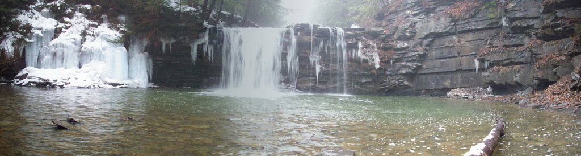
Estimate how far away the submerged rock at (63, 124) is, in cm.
518.0
